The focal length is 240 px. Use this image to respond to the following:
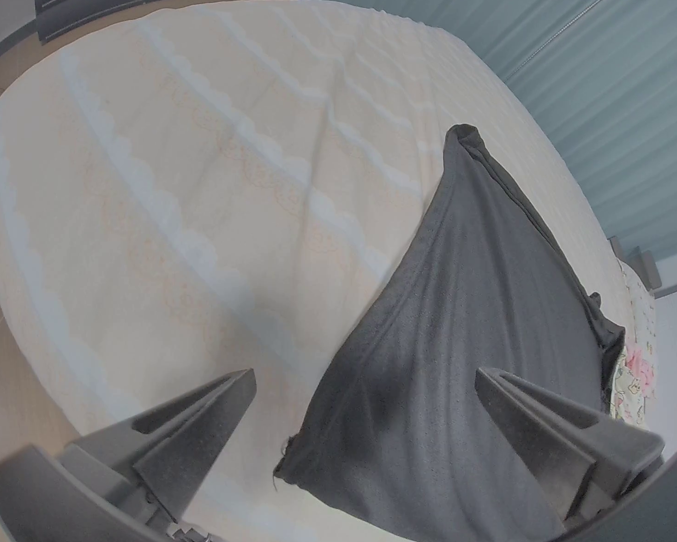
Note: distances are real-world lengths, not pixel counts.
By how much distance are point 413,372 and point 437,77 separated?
482mm

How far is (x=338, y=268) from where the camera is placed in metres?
0.141

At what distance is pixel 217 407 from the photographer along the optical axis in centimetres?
7.0

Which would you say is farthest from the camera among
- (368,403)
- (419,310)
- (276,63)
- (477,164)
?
(477,164)

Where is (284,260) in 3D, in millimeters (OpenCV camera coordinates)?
(-29, -6, 129)

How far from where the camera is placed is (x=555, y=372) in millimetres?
211

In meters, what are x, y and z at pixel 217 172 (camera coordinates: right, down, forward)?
(-0.072, -0.056, 0.127)

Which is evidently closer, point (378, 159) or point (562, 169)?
point (378, 159)

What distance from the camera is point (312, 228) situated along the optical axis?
14.1 cm

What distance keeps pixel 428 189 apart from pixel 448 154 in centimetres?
7.4

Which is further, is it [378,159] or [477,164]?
[477,164]

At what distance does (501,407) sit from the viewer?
68 millimetres

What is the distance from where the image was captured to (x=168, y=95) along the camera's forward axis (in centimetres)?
12.5

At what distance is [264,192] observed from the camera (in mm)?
136

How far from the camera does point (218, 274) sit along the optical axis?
4.45 inches

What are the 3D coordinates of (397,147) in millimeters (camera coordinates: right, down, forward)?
(54, -116, 204)

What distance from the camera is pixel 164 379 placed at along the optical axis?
9.0 cm

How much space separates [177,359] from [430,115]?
1.106 feet

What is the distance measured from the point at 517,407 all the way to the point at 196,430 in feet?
0.321

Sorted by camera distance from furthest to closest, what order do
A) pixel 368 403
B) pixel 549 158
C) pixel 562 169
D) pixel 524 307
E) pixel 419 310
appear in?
1. pixel 562 169
2. pixel 549 158
3. pixel 524 307
4. pixel 419 310
5. pixel 368 403

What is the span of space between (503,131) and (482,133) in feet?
0.477

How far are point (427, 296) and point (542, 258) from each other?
10.15 inches

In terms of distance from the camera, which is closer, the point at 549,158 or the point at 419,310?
the point at 419,310
